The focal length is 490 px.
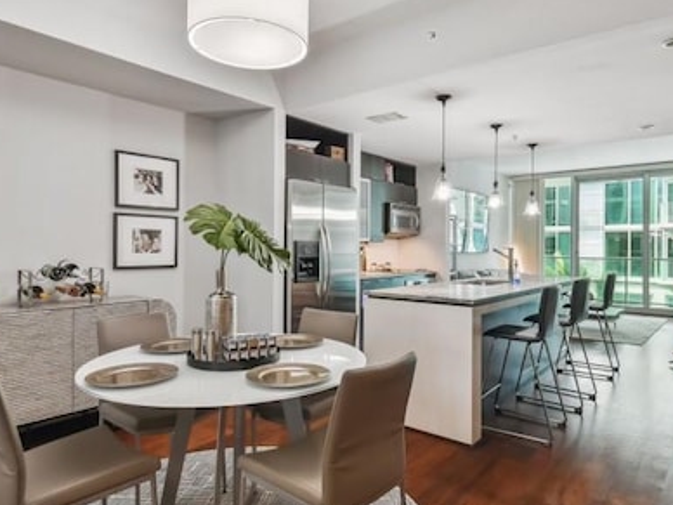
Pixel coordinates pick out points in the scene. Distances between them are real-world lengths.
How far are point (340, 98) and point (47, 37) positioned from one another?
200 cm

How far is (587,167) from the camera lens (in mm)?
8612

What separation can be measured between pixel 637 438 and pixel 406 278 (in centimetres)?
317

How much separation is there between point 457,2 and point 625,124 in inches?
95.9

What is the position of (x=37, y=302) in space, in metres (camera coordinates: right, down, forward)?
(-1.94, 0.33, 3.19)

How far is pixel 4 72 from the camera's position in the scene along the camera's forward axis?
3.21 metres

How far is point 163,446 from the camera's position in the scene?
3.16 meters

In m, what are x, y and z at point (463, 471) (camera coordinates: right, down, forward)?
(0.72, 1.23, 2.79)

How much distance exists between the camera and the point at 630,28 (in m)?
2.58

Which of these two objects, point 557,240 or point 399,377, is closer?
point 399,377

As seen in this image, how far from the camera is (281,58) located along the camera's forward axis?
227 cm

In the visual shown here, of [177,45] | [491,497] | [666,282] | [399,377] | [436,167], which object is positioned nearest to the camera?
[399,377]

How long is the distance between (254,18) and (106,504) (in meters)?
2.17

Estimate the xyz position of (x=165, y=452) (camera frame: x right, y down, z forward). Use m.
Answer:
(-1.07, 1.25, 3.09)

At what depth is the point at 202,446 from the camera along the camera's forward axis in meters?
3.13

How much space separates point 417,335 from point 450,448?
733 millimetres

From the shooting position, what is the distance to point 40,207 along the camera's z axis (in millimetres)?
3410

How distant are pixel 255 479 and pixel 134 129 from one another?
3106mm

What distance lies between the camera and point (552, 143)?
215 inches

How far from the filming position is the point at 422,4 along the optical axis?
3.16 metres

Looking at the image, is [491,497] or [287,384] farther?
[491,497]

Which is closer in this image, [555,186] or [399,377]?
[399,377]

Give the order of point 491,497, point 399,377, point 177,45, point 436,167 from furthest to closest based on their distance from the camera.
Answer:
point 436,167 > point 177,45 > point 491,497 > point 399,377
